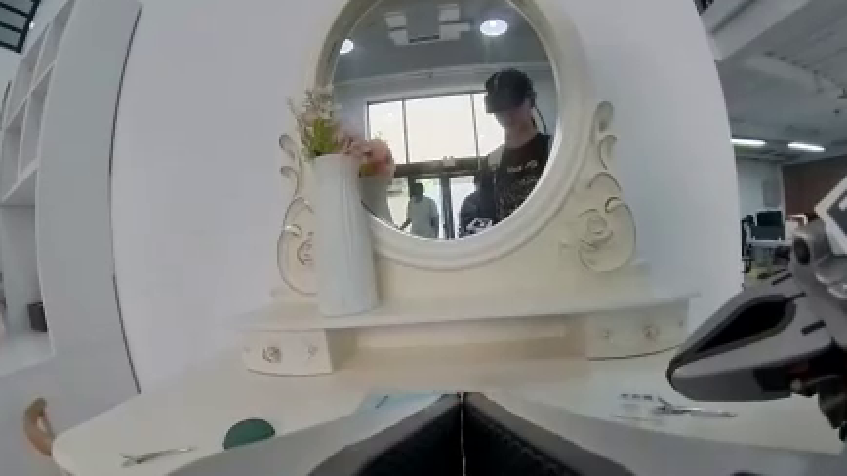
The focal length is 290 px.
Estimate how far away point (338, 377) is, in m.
0.399
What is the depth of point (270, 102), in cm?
49.8
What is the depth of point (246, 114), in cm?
50.6
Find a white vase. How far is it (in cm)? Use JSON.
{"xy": [340, 235], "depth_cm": 41.2}
